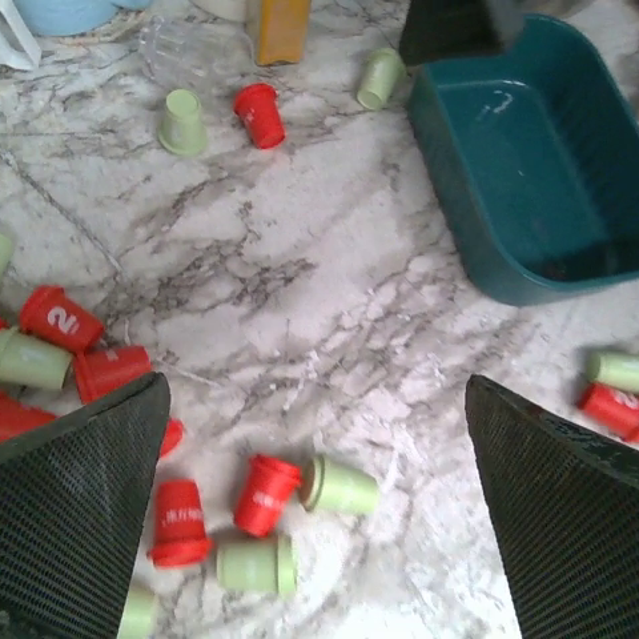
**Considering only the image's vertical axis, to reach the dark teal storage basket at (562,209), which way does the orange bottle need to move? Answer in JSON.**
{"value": "down"}

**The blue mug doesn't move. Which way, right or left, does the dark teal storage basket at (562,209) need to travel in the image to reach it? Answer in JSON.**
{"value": "left"}

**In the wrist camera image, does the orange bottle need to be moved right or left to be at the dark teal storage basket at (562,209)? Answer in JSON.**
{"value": "right"}

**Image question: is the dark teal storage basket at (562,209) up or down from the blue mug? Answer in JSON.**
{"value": "down"}

